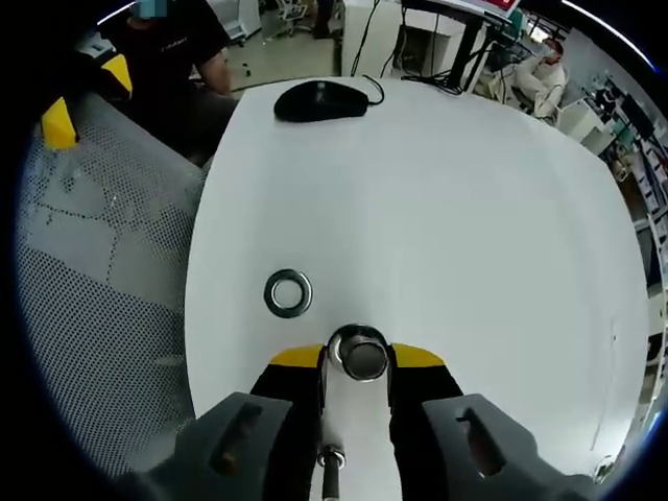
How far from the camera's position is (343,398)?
0.427 feet

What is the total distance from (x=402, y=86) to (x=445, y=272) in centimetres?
29.1

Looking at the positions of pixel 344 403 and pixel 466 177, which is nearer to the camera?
pixel 344 403

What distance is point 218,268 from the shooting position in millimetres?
159

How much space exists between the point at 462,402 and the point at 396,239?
13.6cm

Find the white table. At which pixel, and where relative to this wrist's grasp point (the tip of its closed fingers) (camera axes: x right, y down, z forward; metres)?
(470, 209), offset (0.105, -0.093, 0.062)

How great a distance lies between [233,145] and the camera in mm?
210

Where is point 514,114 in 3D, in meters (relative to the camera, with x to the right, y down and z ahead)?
(0.326, -0.266, 0.285)

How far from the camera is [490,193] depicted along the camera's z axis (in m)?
0.199

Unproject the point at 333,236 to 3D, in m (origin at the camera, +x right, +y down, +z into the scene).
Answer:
(-0.013, -0.009, 0.173)

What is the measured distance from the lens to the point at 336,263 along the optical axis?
165 mm

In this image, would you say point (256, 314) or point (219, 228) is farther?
point (219, 228)

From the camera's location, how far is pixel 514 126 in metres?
0.264

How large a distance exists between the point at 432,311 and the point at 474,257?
0.064 m

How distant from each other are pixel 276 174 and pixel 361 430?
0.752 feet

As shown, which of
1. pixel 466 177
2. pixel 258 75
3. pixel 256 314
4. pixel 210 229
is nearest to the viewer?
pixel 256 314

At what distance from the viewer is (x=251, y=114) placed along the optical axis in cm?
23.2

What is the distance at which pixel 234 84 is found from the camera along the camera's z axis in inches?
63.13
